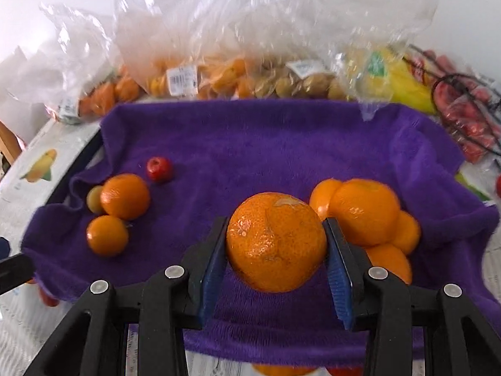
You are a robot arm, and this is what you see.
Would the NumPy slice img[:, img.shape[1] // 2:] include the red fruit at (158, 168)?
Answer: no
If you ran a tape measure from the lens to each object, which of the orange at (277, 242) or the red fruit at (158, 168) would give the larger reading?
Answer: the red fruit
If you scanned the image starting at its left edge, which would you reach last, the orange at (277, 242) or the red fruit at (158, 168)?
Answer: the orange
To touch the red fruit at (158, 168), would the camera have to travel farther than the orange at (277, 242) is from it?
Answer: yes
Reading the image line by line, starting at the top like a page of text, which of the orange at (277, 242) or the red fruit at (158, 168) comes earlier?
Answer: the red fruit
